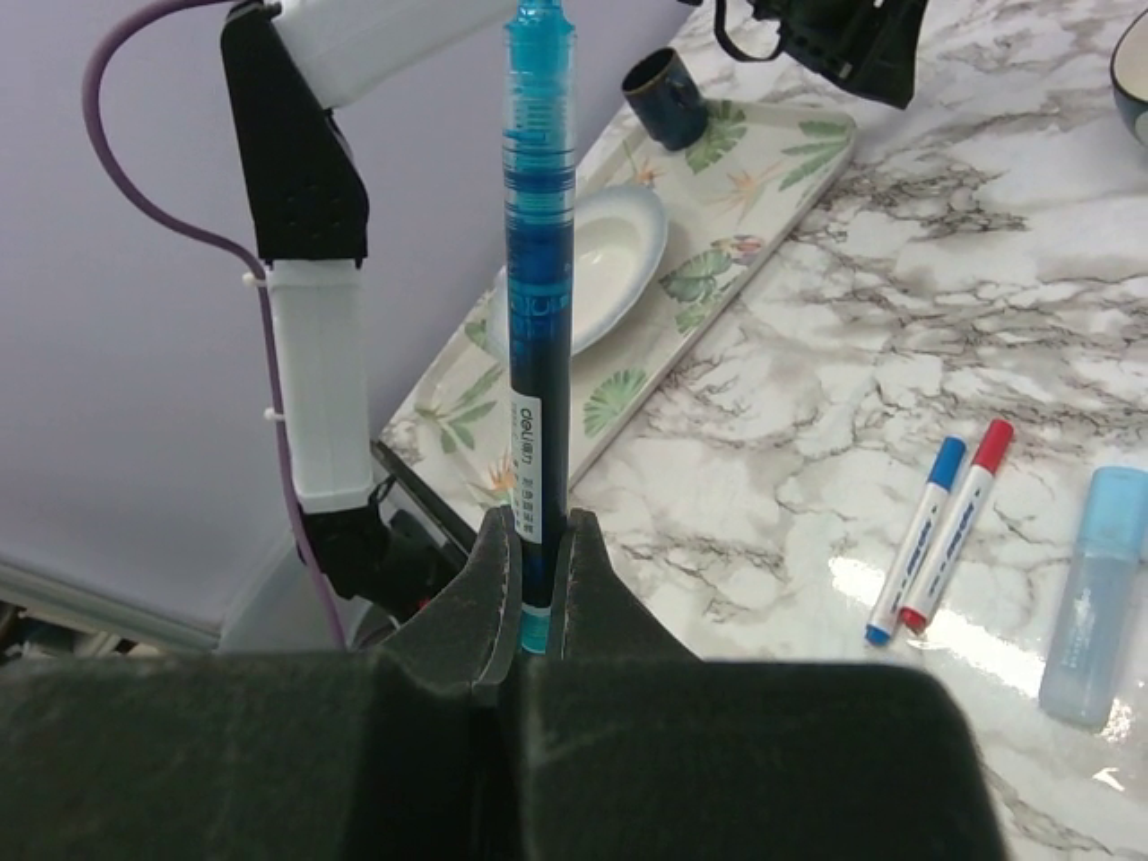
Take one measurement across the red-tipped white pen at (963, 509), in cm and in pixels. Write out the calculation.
Physical span: about 12.3 cm
Edge pixels: (909, 627), (1004, 422)
Span in pixels = sqrt((1004 - 909)^2 + (627 - 422)^2) = 226 px
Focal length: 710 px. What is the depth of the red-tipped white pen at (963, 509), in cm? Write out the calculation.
Depth = focal length * physical span / span in pixels = 710 * 12.3 / 226 = 38.6 cm
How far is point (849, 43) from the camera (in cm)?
46.0
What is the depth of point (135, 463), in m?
0.73
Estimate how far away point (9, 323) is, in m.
0.64
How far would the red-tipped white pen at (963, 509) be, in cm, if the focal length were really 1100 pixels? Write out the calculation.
Depth = focal length * physical span / span in pixels = 1100 * 12.3 / 226 = 59.9 cm
